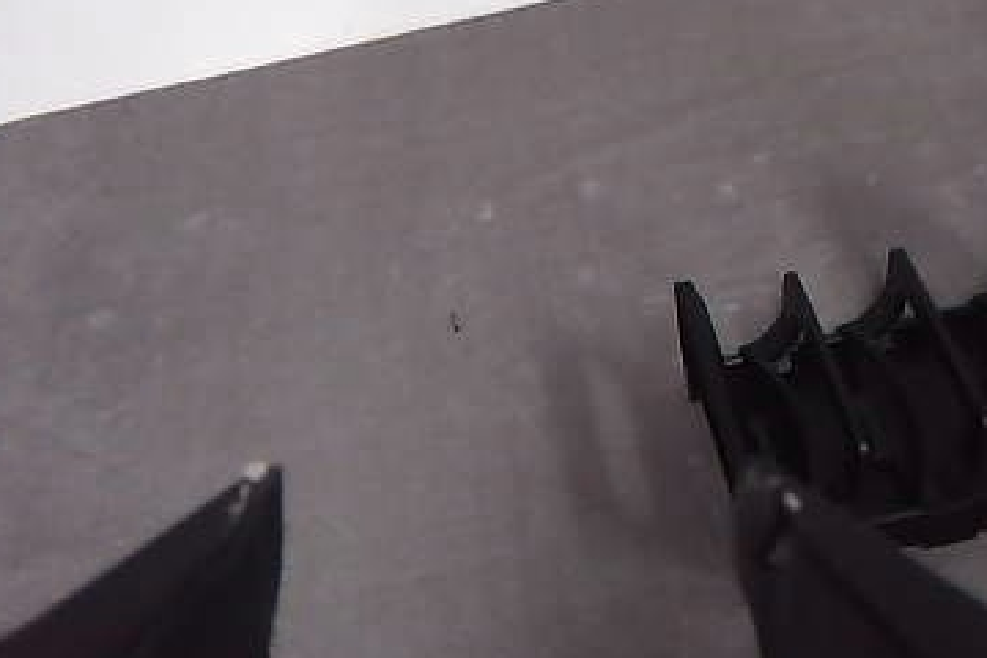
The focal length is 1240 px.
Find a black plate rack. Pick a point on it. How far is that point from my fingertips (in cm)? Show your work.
Where the fingertips would meet: at (522, 553), depth ~ 12.3 cm
Black plate rack: at (933, 418), depth ~ 57.5 cm
Forward = object depth - fingertip depth = 57.5 - 12.3 = 45.2 cm
Right of the fingertips ~ 19.3 cm
Down from the fingertips ~ 4.6 cm
Straight-line distance = sqrt(forward**2 + right**2 + down**2) = sqrt(45.2**2 + 19.3**2 + 4.6**2) = 49.4 cm
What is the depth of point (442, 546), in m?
0.599
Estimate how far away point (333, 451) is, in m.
0.649
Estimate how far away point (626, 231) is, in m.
0.722
